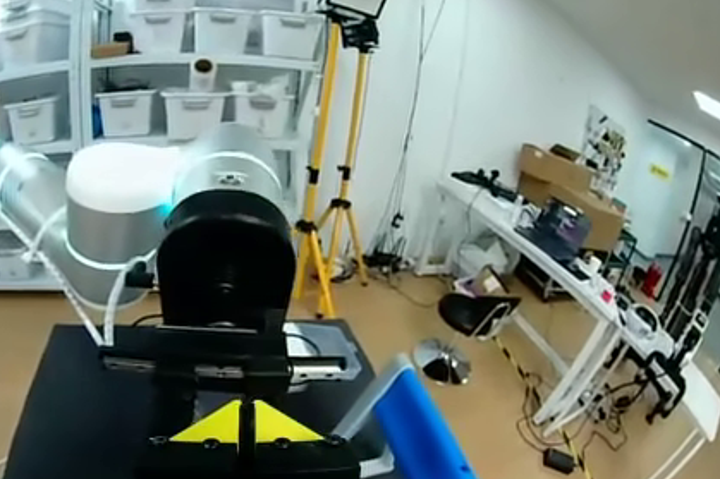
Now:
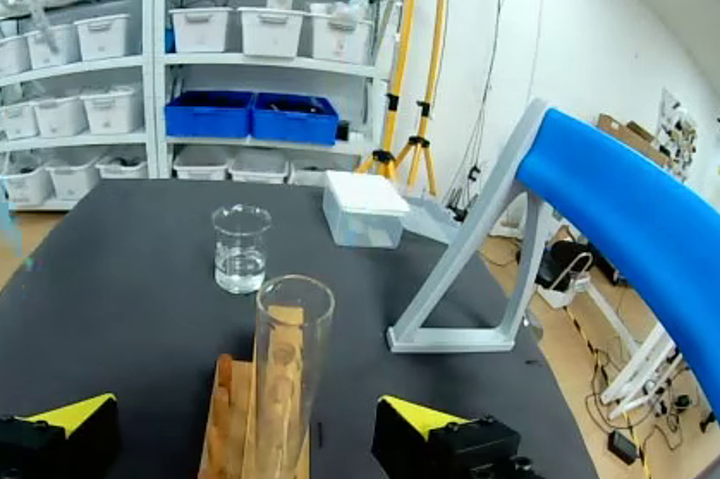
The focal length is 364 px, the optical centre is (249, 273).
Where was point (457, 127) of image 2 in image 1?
[379, 179]
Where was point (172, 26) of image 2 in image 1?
[99, 109]
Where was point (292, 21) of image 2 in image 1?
[215, 103]
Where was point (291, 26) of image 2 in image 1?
[213, 108]
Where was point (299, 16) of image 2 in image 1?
[221, 97]
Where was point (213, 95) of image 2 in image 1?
hidden
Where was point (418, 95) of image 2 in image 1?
[339, 159]
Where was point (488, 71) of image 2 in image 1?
[410, 120]
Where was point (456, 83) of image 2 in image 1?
[377, 136]
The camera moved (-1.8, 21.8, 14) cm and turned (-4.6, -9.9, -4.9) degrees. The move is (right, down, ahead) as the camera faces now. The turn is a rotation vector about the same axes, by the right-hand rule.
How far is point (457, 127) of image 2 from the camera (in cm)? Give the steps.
In image 1: (379, 179)
Lens distortion: too large to triangulate
Depth ≈ 200.9 cm
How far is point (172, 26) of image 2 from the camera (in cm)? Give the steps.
In image 1: (99, 109)
Lens distortion: too large to triangulate
Depth ≈ 149.1 cm
